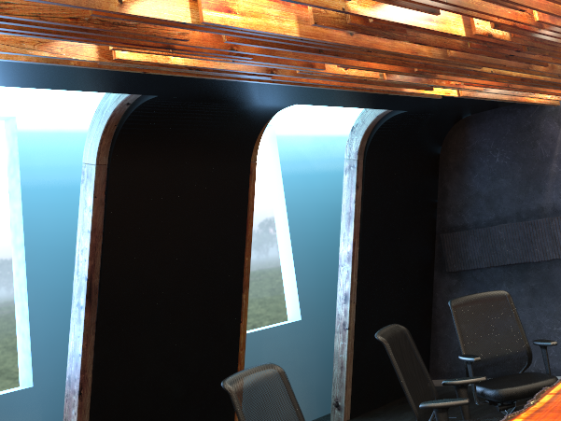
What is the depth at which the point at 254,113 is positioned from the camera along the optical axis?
7131mm

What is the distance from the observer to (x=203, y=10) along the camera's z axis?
3.88m

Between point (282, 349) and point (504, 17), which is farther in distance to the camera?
point (282, 349)

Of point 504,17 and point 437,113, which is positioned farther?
point 437,113

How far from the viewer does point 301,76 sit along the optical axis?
17.9ft

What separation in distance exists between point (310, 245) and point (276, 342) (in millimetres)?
1229

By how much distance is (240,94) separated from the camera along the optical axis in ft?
20.9

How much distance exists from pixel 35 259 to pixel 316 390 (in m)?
3.76

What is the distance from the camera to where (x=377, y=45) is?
4942mm

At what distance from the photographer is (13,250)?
731 cm

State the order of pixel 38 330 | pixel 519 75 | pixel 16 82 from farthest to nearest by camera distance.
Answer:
pixel 38 330, pixel 519 75, pixel 16 82

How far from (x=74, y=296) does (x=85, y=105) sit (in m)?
2.02

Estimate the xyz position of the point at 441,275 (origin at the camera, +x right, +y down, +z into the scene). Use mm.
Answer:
(1950, 775, 10104)

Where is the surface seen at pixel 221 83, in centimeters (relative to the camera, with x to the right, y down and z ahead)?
(-43, -91, 588)

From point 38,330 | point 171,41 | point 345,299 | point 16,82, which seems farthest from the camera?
point 345,299

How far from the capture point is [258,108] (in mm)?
7046

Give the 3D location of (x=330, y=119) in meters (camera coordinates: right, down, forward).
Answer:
(0.64, -1.16, 10.49)

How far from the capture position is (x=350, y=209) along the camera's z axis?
8.91 m

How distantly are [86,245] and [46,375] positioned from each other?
139 cm

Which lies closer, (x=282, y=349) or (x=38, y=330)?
(x=38, y=330)

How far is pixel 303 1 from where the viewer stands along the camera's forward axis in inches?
149

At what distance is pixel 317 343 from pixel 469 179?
2.58 meters

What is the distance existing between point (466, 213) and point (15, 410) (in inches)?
210
